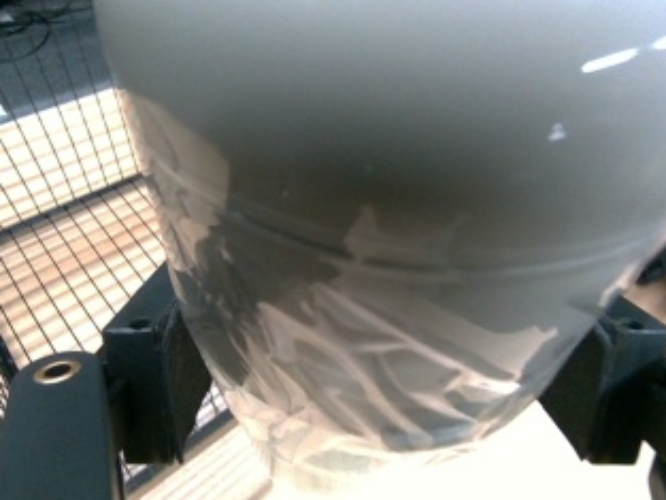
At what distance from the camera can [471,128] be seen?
39mm

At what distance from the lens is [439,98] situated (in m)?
0.038

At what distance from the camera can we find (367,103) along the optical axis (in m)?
0.039

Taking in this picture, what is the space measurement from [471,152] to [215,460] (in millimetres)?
249

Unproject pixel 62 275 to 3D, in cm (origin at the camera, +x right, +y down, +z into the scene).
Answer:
(-18.1, 1.7, 30.0)

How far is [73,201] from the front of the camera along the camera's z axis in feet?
1.091

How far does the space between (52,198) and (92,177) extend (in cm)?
3.4

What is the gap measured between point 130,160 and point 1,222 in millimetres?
105

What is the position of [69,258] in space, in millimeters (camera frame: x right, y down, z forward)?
(-181, 6, 309)

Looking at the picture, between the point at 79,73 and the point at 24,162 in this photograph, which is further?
the point at 79,73

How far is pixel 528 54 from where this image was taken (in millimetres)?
38

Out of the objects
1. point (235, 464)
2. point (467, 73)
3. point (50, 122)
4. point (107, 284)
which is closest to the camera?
point (467, 73)

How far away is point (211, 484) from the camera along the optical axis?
0.237 metres

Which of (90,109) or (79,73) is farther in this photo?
(79,73)

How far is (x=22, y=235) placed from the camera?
12.49 inches

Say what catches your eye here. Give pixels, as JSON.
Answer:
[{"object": "jar", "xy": [396, 262]}]

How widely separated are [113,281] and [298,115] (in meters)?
0.300

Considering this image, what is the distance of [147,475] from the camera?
0.232 meters
